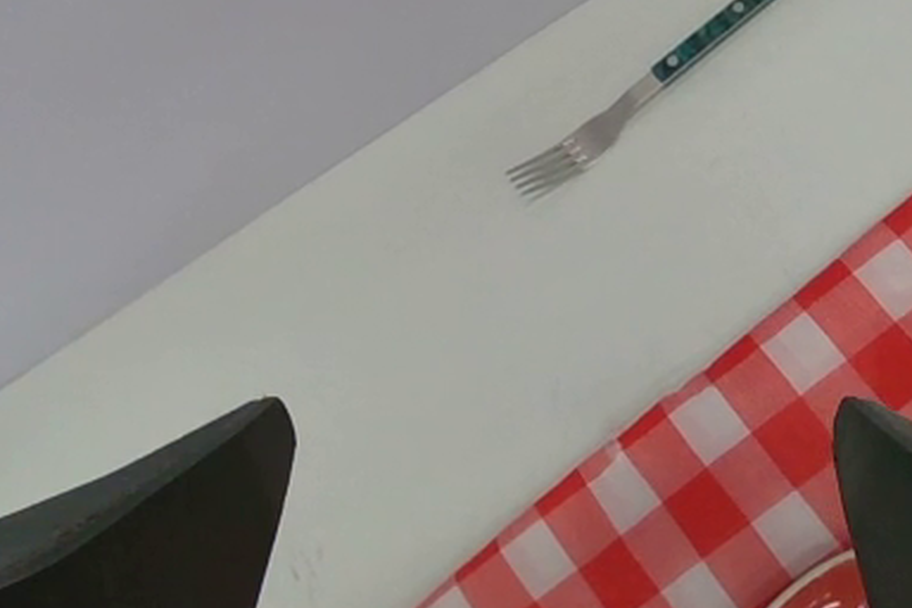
[request] How far should I advance the hand so its fingertips are level with the green-handled fork seen at <659, 72>?
[reply] 0.357 m.
[request] From the jaws, how far left or right is the green-handled fork seen at <659, 72>?
[reply] Right by 0.052 m.
